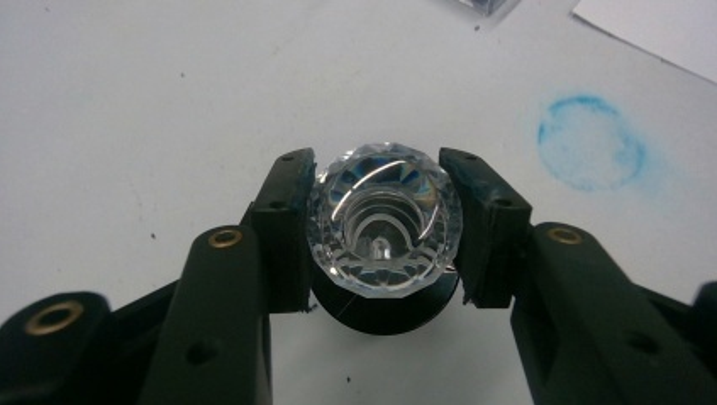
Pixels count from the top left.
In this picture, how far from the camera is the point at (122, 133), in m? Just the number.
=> 0.198
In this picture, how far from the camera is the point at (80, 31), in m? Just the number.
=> 0.229
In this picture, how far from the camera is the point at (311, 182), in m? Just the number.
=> 0.101
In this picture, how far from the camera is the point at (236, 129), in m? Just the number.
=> 0.191
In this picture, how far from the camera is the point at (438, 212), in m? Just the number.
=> 0.097
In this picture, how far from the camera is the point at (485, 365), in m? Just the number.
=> 0.141
